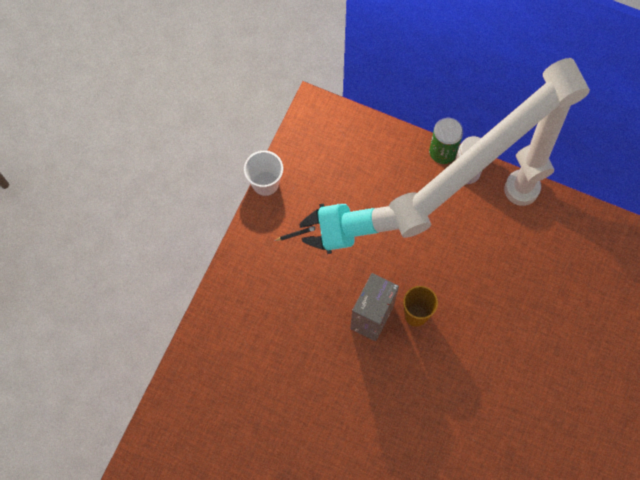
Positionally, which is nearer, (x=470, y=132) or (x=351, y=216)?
(x=351, y=216)

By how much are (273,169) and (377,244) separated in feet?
0.981

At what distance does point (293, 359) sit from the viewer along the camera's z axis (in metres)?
2.180

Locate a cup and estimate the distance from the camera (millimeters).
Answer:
[264,172], 2321 millimeters

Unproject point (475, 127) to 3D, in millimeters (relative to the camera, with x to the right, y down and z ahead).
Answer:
(455, -329, 2884)

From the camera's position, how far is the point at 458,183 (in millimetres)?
1842

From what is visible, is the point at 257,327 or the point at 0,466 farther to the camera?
the point at 0,466

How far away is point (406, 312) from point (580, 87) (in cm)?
62.1

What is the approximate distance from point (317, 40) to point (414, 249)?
1442mm

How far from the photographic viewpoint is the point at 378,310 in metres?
2.050

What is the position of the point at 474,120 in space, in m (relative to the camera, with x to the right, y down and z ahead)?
(0.446, -0.345, 2.848)

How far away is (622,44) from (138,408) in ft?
4.434

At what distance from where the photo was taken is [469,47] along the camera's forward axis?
251.3 centimetres

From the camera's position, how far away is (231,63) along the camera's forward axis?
11.347 feet

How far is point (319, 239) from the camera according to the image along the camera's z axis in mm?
1962

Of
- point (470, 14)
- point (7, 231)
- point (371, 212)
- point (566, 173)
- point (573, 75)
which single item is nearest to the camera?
point (573, 75)

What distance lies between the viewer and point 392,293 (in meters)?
2.062

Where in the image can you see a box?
(373, 306)

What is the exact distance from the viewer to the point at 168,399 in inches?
84.72
